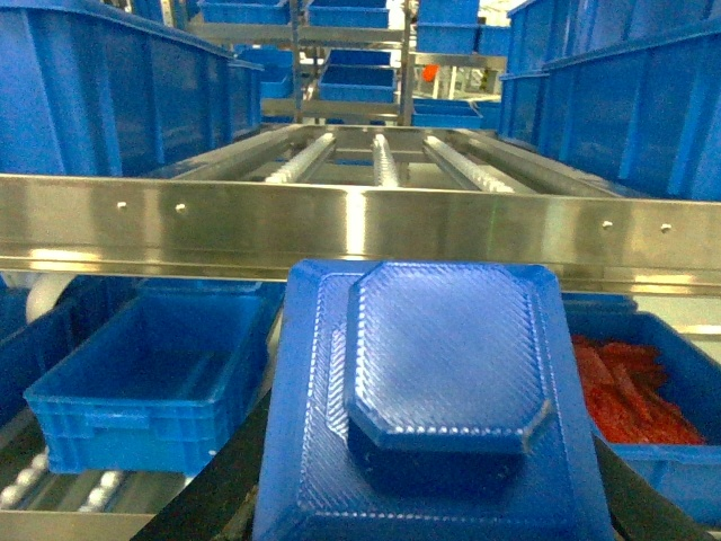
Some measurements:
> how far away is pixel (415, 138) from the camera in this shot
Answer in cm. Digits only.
131.4
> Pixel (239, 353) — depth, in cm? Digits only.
86.9
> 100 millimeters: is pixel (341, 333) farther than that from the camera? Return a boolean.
false
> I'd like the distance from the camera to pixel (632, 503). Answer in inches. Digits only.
2.5
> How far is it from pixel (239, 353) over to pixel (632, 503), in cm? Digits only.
86.3
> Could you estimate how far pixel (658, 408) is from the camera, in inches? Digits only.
35.8
